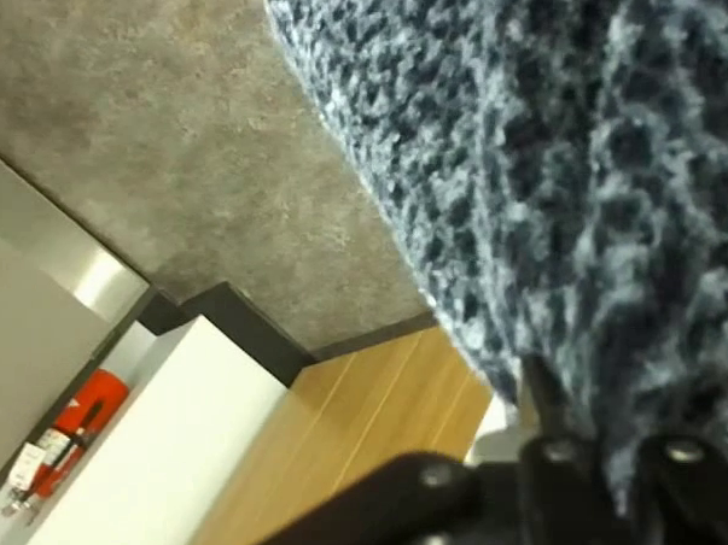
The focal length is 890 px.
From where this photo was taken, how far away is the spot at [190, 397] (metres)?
2.78 m

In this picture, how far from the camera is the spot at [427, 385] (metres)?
2.26 m

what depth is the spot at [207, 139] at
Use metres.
2.39 m

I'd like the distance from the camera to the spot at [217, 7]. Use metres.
2.00 m

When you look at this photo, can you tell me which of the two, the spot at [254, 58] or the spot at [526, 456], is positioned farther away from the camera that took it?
the spot at [254, 58]

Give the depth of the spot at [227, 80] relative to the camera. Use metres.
2.17 m

